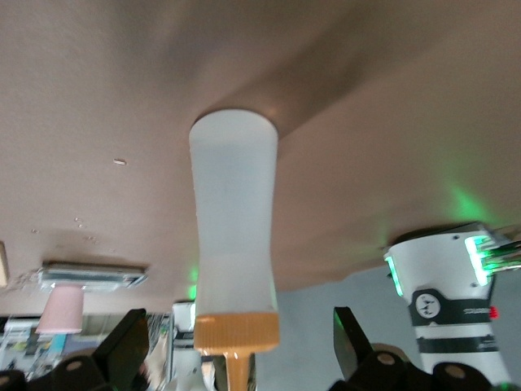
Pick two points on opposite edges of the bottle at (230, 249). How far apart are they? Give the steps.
Actual span ~ 4.9 cm
Opposite edges: (199, 250), (270, 249)
Apparent span = sqrt((270 - 199)**2 + (250 - 249)**2) = 71 px
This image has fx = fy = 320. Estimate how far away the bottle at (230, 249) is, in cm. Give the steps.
Depth = focal length * actual span / apparent span = 320 * 4.9 / 71 = 22.1 cm
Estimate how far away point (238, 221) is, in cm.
21.3
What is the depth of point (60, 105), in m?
0.217
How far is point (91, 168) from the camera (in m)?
0.297
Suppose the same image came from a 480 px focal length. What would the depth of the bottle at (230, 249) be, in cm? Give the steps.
Depth = focal length * actual span / apparent span = 480 * 4.9 / 71 = 33.1 cm
